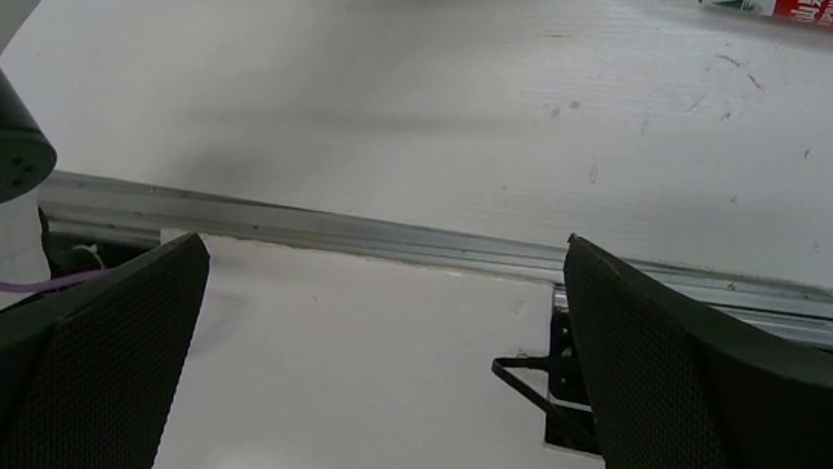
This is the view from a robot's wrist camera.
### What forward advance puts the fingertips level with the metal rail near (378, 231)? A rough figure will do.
About 8 inches.

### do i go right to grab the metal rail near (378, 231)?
no

